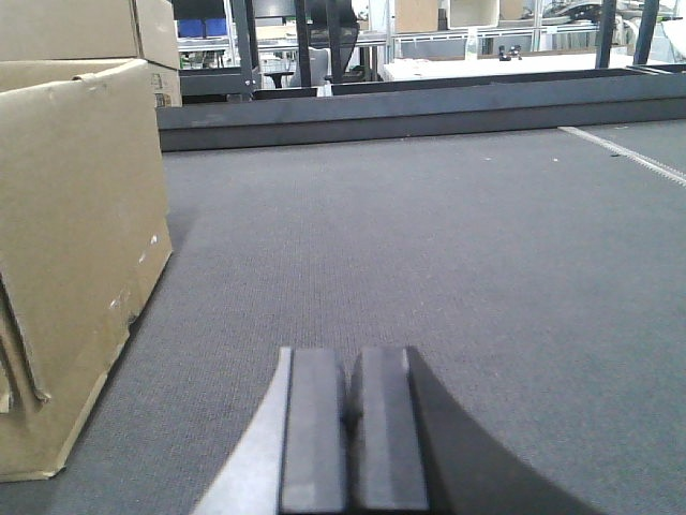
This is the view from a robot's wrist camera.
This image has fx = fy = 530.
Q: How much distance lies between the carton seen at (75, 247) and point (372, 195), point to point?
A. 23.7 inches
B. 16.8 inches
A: B
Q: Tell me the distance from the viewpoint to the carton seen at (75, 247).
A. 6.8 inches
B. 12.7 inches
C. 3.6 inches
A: B
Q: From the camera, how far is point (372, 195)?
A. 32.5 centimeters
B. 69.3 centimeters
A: B
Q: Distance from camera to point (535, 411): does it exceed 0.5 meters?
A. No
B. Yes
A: A
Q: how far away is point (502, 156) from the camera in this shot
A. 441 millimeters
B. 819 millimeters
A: B
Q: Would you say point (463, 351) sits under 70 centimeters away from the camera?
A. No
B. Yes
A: B
